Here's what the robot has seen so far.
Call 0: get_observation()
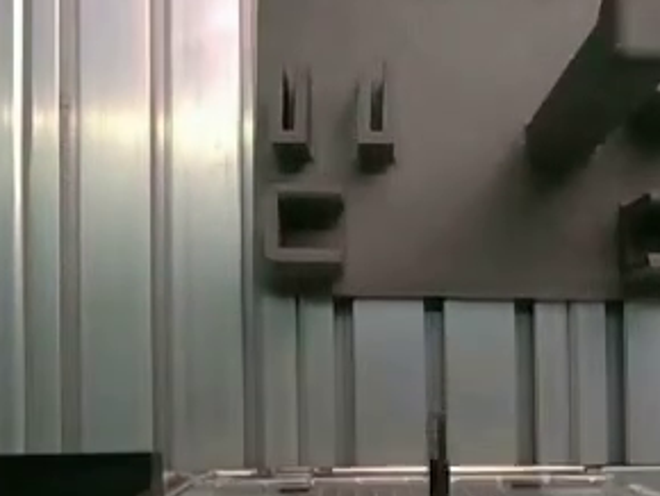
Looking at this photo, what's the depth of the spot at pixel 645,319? 38.8 cm.
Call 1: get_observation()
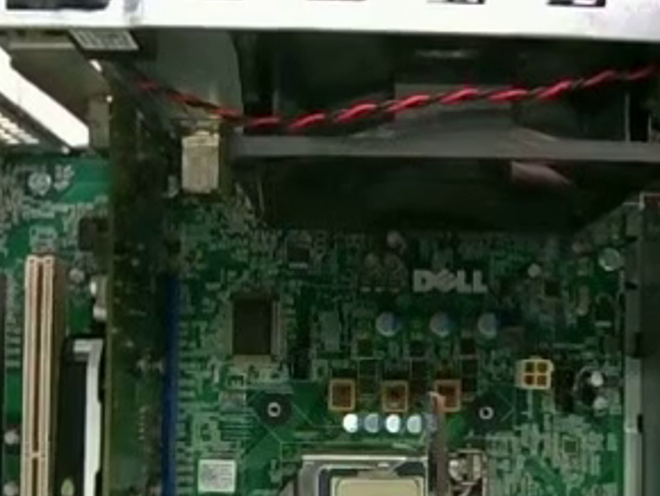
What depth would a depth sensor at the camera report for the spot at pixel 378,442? 31.3 cm.
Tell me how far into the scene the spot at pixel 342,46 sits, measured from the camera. 17.8 cm.
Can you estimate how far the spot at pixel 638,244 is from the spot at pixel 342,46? 19.0 cm.
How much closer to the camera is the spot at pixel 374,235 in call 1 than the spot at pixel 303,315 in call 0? 6.8 cm.
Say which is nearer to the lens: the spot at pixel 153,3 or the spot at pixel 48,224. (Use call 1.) The spot at pixel 153,3.
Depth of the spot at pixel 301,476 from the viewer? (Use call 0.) 35.9 cm.
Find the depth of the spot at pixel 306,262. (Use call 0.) 35.5 cm.
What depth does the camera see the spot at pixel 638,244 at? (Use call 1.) 32.8 cm.
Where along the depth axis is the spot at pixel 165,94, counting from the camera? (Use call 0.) 40.9 cm.
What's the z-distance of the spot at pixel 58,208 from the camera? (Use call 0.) 40.3 cm.
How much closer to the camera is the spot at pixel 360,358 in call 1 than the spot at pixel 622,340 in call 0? 7.1 cm.
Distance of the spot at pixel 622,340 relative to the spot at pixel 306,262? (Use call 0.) 14.6 cm.
